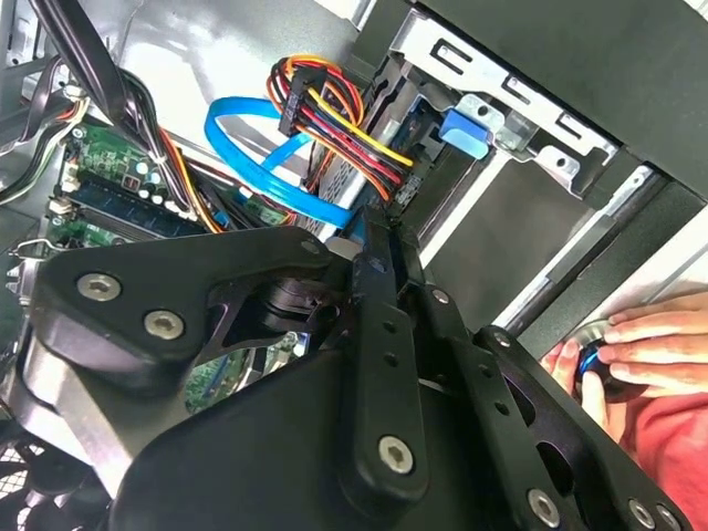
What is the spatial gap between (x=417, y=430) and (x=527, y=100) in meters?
0.108

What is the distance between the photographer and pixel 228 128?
299mm

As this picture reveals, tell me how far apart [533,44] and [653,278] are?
35.6 centimetres

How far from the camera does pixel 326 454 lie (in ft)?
0.215

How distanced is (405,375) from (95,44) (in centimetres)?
16.7

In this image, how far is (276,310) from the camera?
0.112m

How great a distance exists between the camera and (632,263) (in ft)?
0.527

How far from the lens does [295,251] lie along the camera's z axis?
107mm

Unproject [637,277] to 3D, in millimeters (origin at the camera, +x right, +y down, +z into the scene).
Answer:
(255, 12, 388)

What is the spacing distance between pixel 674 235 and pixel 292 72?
0.148m

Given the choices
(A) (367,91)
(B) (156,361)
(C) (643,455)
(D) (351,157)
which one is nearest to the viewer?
(B) (156,361)

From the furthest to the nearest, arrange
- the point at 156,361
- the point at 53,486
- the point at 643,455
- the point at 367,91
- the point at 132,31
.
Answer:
the point at 643,455 → the point at 53,486 → the point at 132,31 → the point at 367,91 → the point at 156,361

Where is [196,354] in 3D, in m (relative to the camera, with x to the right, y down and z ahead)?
(-0.025, 0.014, 0.069)

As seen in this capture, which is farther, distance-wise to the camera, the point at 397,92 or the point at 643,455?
the point at 643,455

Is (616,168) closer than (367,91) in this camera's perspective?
Yes

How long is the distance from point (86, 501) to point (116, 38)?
1.045ft

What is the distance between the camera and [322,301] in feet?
0.375

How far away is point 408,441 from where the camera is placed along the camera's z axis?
66 millimetres

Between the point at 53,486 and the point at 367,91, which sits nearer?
the point at 367,91

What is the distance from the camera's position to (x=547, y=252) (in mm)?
176

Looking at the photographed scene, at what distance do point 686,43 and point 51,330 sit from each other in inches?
6.51

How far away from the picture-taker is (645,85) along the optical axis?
126mm

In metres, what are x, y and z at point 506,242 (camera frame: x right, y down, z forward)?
(0.078, -0.011, 0.223)
